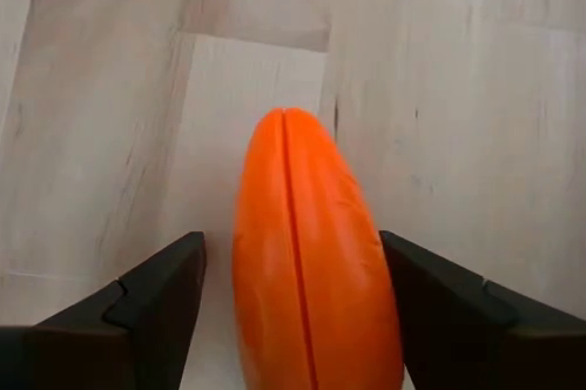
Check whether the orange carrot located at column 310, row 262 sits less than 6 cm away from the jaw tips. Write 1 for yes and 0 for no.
1
